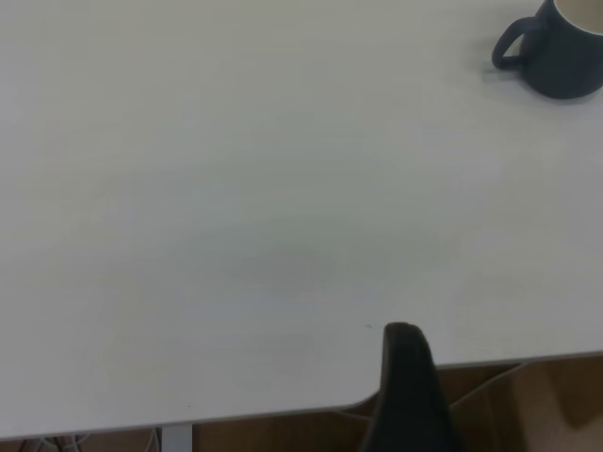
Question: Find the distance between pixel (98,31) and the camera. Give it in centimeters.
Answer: 61.0

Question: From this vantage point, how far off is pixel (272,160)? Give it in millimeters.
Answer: 546

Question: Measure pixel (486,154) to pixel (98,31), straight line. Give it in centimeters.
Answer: 41.6

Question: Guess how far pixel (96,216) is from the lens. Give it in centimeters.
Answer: 51.8

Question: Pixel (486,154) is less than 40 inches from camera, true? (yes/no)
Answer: Yes.

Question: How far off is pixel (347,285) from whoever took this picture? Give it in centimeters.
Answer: 49.3

